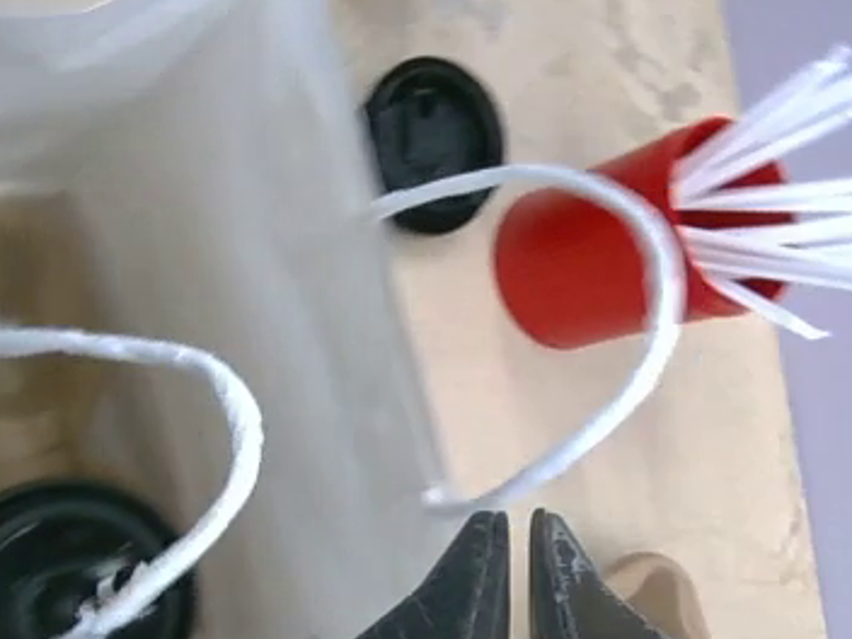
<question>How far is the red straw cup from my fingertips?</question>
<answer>0.415m</answer>
